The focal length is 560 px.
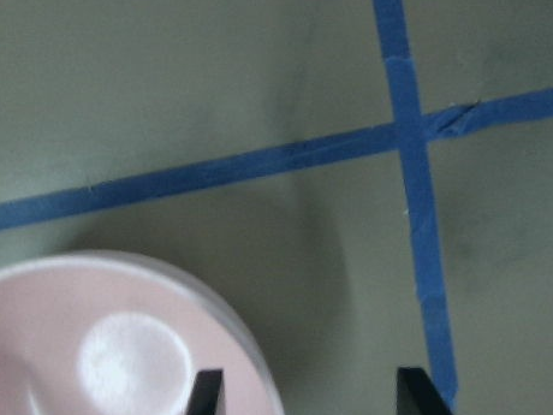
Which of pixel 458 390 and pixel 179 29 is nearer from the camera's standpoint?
pixel 179 29

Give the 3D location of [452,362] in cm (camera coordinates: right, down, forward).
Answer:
(6.9, 6.1, 22.1)

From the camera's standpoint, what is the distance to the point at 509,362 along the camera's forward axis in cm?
22.1

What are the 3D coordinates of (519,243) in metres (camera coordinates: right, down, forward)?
(0.092, 0.014, 0.212)

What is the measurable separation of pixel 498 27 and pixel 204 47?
10.5 centimetres

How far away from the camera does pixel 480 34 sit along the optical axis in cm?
19.9

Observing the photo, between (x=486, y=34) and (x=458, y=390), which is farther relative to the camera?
(x=458, y=390)

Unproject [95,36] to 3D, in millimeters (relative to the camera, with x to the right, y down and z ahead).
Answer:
(-65, -62, 199)

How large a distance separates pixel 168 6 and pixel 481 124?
12.1 cm

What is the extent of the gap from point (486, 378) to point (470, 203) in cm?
7.0

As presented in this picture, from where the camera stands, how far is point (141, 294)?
20.8 cm

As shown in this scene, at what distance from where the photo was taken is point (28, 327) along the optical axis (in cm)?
20.1

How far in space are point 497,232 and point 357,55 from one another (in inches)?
3.32

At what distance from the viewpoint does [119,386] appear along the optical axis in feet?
0.71

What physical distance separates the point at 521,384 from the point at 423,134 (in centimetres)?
10.7

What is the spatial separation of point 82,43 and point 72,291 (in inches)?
3.53

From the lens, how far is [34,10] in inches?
7.78

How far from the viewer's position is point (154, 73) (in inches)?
7.93

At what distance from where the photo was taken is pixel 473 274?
0.704 ft

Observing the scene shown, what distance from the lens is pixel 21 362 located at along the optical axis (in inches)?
8.04
